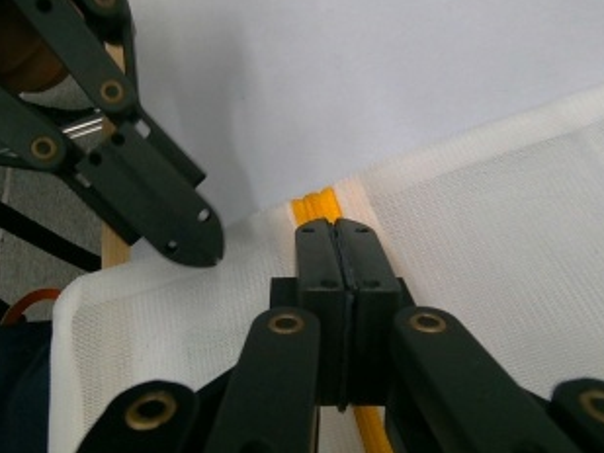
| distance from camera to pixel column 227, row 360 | 11.1 cm |
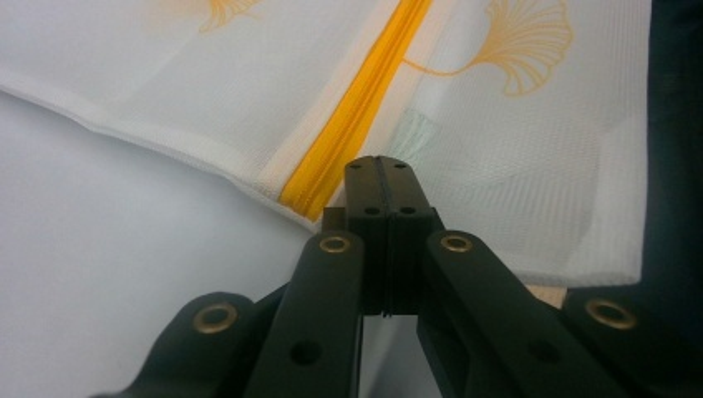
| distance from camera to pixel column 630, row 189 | 11.1 cm |
